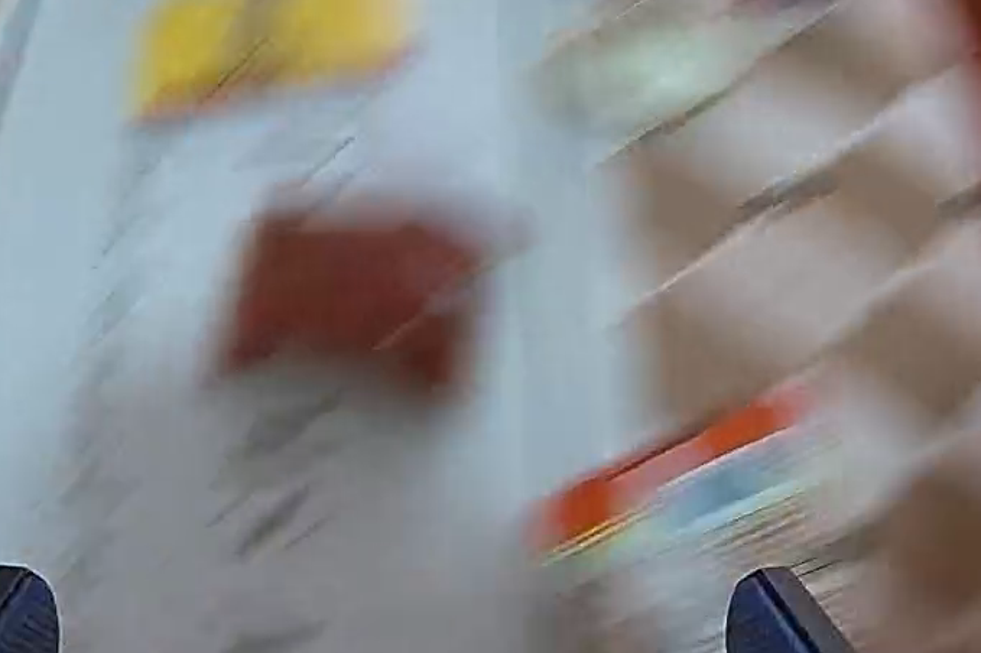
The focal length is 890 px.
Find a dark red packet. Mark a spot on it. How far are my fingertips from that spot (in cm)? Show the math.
Where the fingertips would meet: at (383, 554), depth ~ 13.1 cm
Dark red packet: at (353, 304), depth ~ 28.2 cm
Ahead = object depth - fingertip depth = 28.2 - 13.1 = 15.1 cm
Right of the fingertips ~ -1.0 cm
Down from the fingertips ~ -4.1 cm
Total distance = sqrt(ahead**2 + right**2 + down**2) = sqrt(15.1**2 + (-1.0)**2 + (-4.1)**2) = 15.7 cm
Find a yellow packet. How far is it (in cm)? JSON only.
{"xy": [270, 31], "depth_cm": 33.5}
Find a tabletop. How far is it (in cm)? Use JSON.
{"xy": [90, 574], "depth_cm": 26.2}
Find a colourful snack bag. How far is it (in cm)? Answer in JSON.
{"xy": [685, 617], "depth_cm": 21.8}
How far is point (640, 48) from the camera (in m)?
0.310
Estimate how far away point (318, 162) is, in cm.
31.0
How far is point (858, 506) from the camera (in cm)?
23.9
